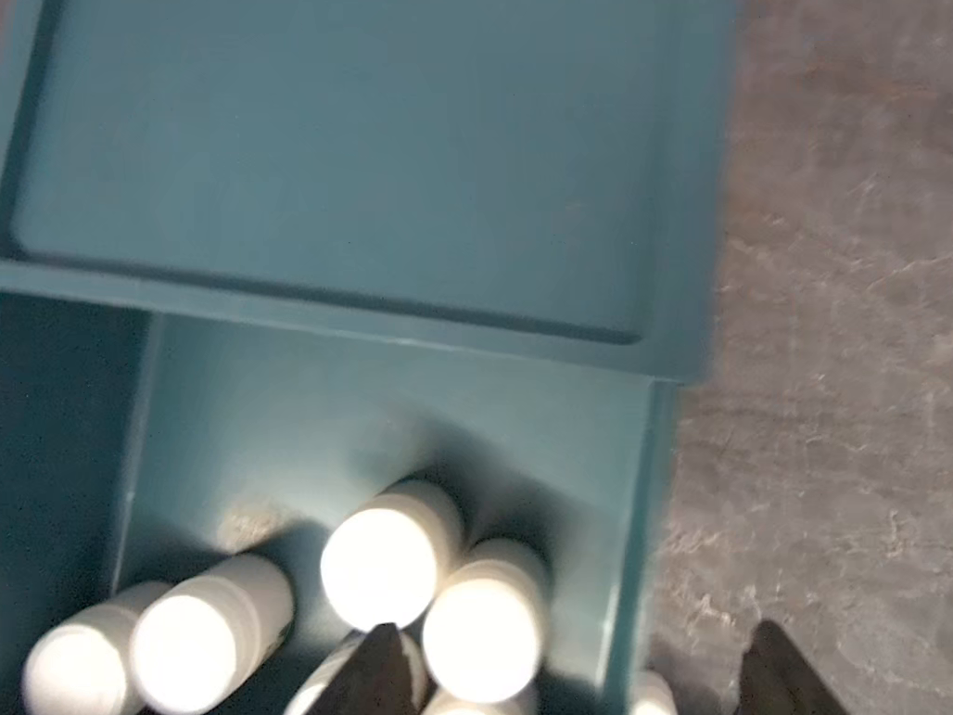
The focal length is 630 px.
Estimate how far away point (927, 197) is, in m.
0.36
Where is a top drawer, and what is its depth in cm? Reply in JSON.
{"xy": [358, 93], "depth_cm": 15.1}
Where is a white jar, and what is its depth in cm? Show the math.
Position in the image: (209, 630)
Edges: (175, 586), (245, 679)
Size in the image = √((245 − 175)² + (679 − 586)²) = 116 px
Physical size ≈ 3.3 cm
Distance = focal length × physical size / size in the image = 630 × 3.3 / 116 = 17.9 cm
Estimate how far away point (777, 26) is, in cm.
38.2
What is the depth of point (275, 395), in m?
0.22
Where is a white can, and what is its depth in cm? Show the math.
Position in the image: (389, 556)
Edges: (352, 515), (434, 597)
Size in the image = √((434 − 352)² + (597 − 515)²) = 116 px
Physical size ≈ 3.2 cm
Distance = focal length × physical size / size in the image = 630 × 3.2 / 116 = 17.4 cm
